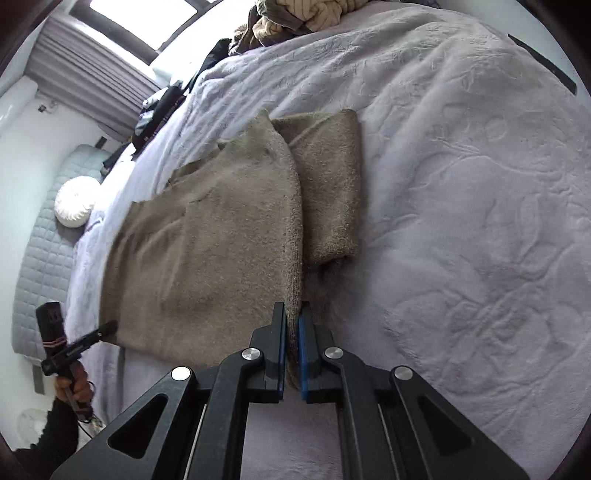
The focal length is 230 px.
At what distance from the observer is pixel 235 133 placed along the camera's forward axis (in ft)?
0.935

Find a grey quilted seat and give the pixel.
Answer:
[40,266]

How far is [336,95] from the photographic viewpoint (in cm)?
20.4

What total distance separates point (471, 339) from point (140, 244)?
422mm

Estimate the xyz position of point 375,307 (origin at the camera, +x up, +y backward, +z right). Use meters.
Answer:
(-0.032, -0.120, 0.047)

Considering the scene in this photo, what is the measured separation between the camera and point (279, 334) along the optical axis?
0.089 meters

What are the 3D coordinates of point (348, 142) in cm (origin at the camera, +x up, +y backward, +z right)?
(8.8, -16.5, 4.6)

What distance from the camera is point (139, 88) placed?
1.170m

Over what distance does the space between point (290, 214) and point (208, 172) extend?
0.192 meters

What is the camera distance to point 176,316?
21.1 centimetres

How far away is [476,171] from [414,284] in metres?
0.086

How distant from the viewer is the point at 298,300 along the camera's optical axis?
0.113m

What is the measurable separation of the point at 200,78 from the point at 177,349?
87.2cm

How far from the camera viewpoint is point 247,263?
17.5 cm

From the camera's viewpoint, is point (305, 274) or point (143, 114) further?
point (143, 114)

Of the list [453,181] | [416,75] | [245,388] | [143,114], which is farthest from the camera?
[143,114]

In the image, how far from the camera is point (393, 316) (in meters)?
0.112
